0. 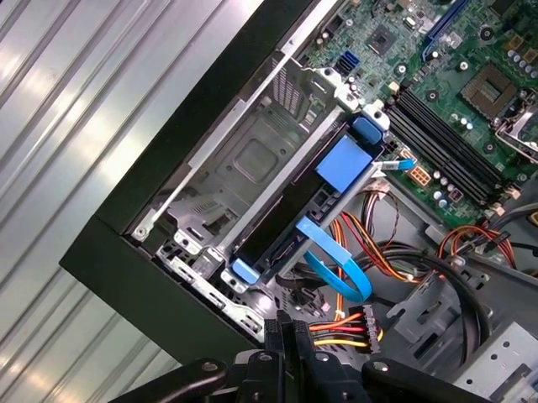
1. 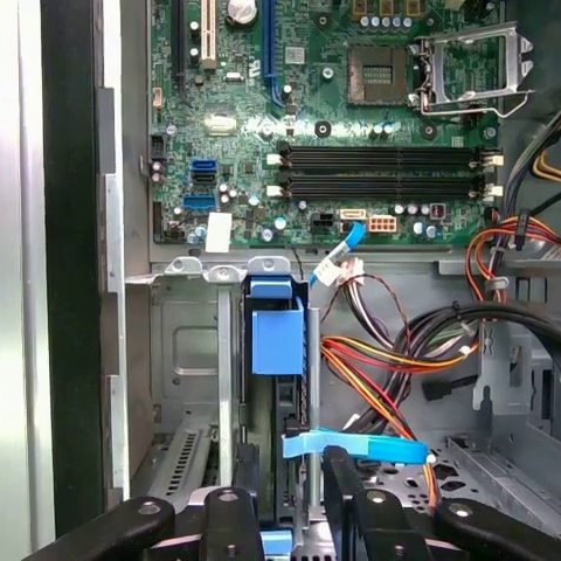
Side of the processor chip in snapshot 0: right.
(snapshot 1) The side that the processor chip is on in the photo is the right.
